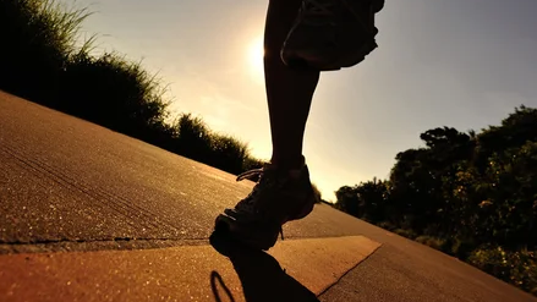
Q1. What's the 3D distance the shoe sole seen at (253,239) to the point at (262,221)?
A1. 1.6in

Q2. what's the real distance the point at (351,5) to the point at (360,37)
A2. 2.2in

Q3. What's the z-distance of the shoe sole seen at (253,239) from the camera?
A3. 35.5in

